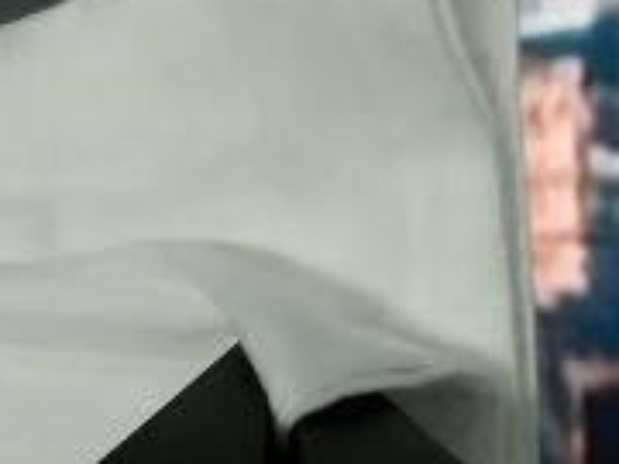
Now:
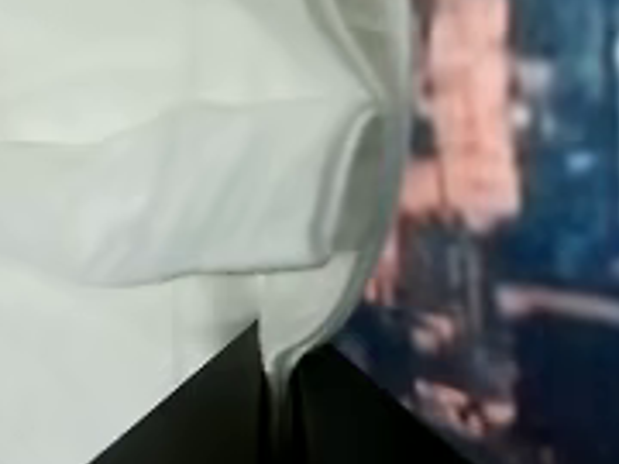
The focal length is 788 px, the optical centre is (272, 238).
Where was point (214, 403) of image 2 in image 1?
on the gripper
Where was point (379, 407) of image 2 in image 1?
on the gripper
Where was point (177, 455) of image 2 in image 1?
on the gripper
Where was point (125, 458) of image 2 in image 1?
on the gripper
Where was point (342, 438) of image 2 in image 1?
on the gripper
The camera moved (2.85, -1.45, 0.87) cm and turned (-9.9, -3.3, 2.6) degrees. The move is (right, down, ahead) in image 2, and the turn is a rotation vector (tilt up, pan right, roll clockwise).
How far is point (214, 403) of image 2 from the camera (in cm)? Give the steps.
In image 1: it moves with the camera, so can't triangulate
Depth by eye ≈ 14.3 cm
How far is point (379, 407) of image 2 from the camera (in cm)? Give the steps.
In image 1: it moves with the camera, so can't triangulate
Depth by eye ≈ 14.4 cm
